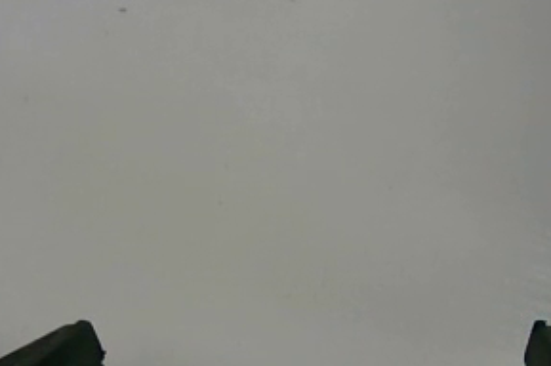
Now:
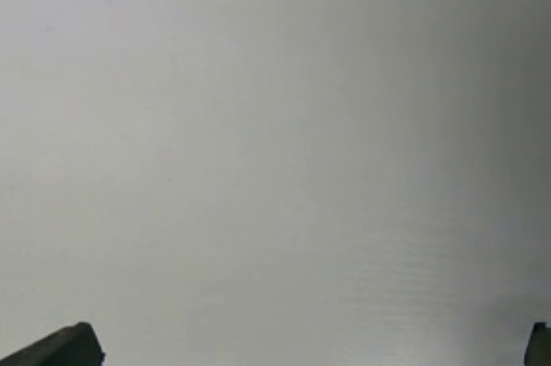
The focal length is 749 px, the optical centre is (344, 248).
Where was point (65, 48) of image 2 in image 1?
[307, 24]
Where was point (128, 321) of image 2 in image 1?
[321, 334]
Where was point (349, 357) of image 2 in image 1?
out of view
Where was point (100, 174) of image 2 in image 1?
[319, 167]
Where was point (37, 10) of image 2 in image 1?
out of view
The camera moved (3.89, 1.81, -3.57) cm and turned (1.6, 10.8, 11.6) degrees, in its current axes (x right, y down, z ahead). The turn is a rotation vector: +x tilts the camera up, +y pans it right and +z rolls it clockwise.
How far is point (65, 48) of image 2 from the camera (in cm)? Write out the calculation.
In image 1: (307, 24)
Lens distortion: small
With the camera's turn undone = (307, 24) rotated by (-1.6, -10.8, -11.6) degrees = (120, 66)
Parallax in x = 120 - 65 = 55 px
Pixels from centre = 120 - 344 = -224 px
Depth = (focal length * move right - pixels from centre * move ahead) / parallax = (749 * 3.89 - (-224) * (-3.57)) / 55 = (2913.61 - 799.68) / 55 = 2113.93 / 55 = 38.4 cm
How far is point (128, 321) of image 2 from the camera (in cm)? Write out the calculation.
In image 1: (321, 334)
Lens distortion: small
With the camera's turn undone = (321, 334) rotated by (-1.6, -10.8, -11.6) degrees = (198, 375)
Parallax in x = 198 - 128 = 70 px
Pixels from centre = 198 - 344 = -146 px
Depth = (focal length * move right - pixels from centre * move ahead) / parallax = (749 * 3.89 - (-146) * (-3.57)) / 70 = (2913.61 - 521.22) / 70 = 2392.39 / 70 = 34.2 cm
